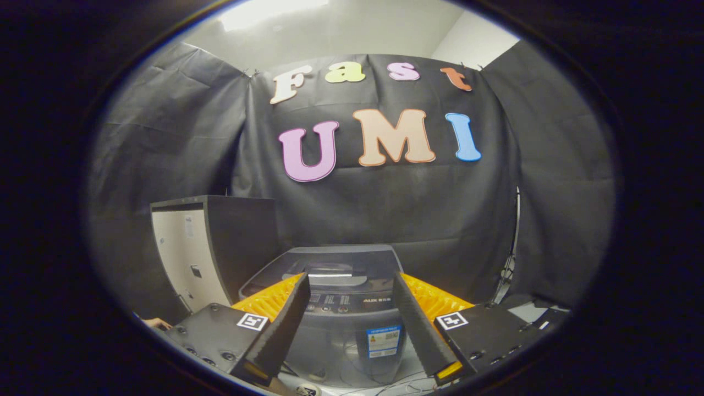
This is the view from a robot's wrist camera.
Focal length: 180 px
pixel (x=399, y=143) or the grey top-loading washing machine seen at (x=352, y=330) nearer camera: The grey top-loading washing machine seen at (x=352, y=330).
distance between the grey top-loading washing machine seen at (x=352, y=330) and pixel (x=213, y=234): 32.8 cm.
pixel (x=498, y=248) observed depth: 69.6 cm.
